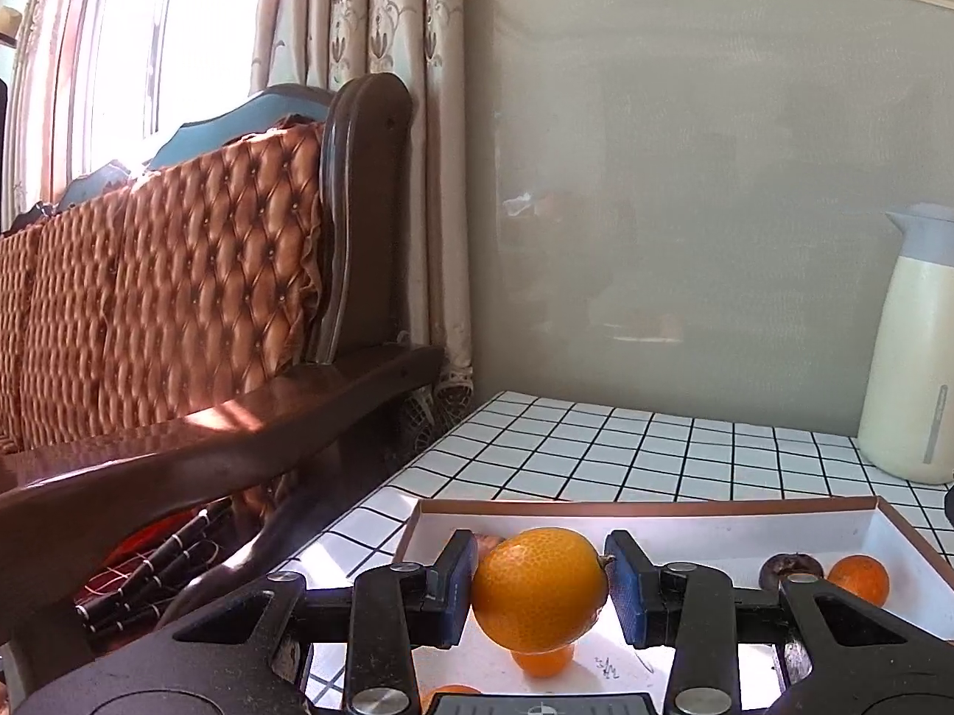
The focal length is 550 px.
If tape were laid horizontally from the left edge of the picture, which would it reach only using more tape, the cream thermos jug or the round orange fruit at pixel x=541, y=588? the cream thermos jug
Treating the image as a 2D array with row 0 at the bottom, is the cream thermos jug in a lower-numbered row than the round orange fruit at pixel x=541, y=588? no
Which half of the frame is the better place to drop a tool that must not touch the cream thermos jug, left or right? left
Assuming identical actual sizes, which would cover more pixels: the cream thermos jug or the round orange fruit at pixel x=541, y=588? the round orange fruit
